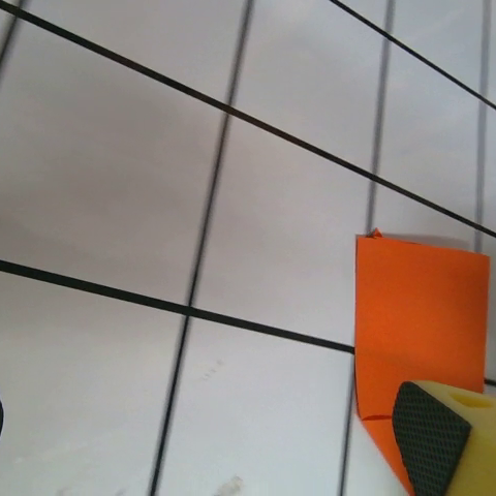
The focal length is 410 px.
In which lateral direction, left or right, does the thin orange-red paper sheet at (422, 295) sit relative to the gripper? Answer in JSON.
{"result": "right"}

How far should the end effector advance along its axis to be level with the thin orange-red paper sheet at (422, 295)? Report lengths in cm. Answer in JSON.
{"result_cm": 13.7}

